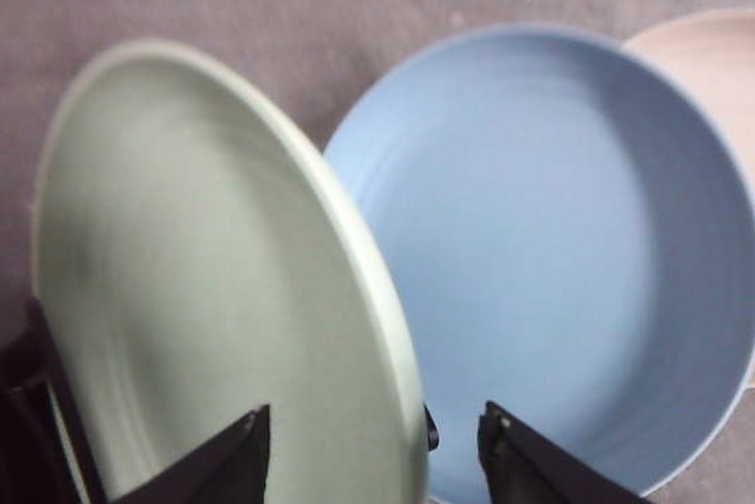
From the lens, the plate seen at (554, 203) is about 260 mm away.
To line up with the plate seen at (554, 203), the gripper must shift right.
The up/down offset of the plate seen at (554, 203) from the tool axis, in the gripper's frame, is 19 mm up.
